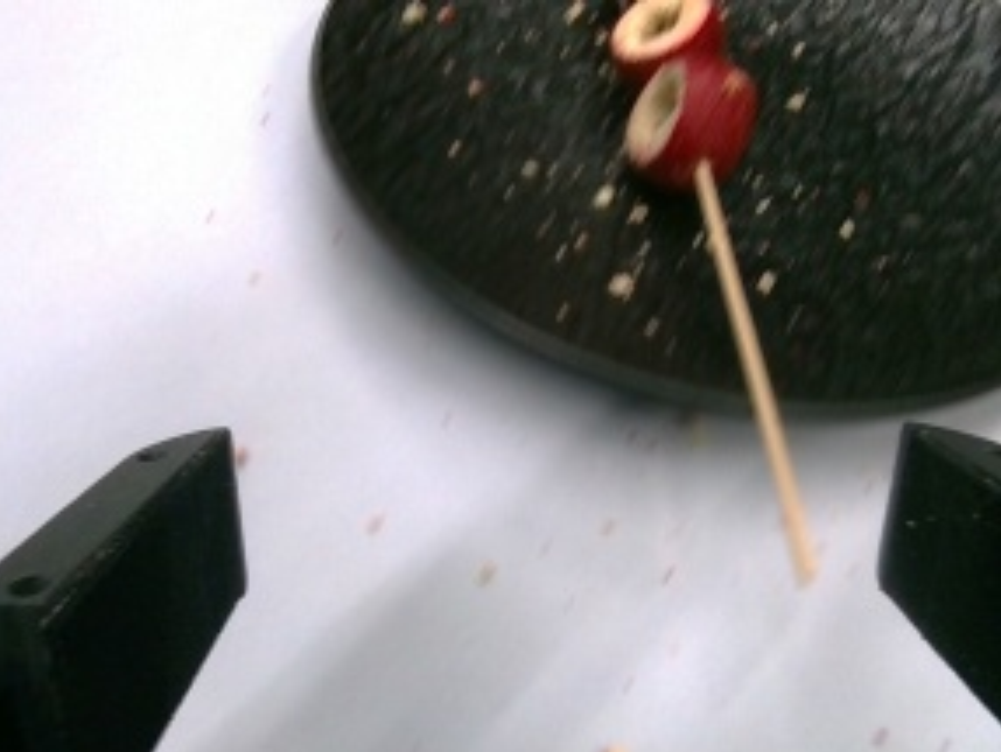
Do you know how wide the fruit at (691, 120) is?
Answer:
28 millimetres
How far from the camera would you say the black round plate is?
Answer:
197 millimetres
How far apart, point to point, are the fruit at (691, 120) and the thin wooden skewer at (747, 344)?
Answer:
56 millimetres
